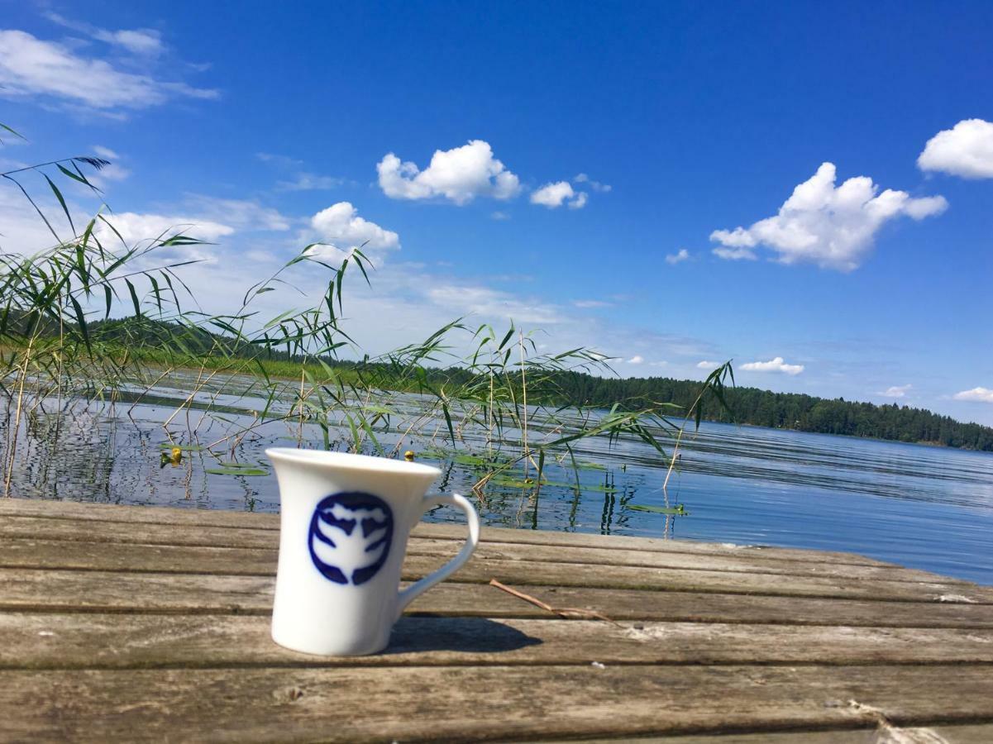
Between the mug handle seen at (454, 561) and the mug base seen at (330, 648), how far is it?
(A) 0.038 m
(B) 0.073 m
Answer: B
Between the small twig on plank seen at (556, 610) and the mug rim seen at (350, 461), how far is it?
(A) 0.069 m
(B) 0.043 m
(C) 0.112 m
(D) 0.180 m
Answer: D
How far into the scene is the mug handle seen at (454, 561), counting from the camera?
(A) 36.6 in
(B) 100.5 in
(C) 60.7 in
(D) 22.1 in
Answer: D
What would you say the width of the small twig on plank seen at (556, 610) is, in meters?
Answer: 0.004 m
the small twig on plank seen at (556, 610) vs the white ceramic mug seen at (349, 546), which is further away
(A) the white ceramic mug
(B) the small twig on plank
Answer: B
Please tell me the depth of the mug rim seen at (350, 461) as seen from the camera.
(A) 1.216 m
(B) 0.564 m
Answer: B
